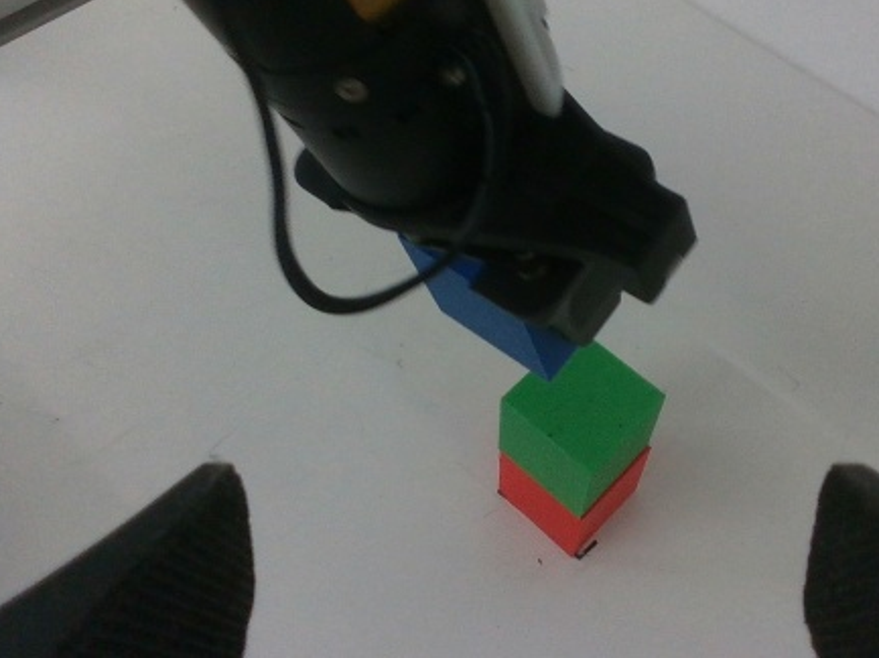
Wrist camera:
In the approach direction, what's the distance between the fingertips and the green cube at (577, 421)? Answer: 233 mm
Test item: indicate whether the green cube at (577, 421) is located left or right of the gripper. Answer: Right
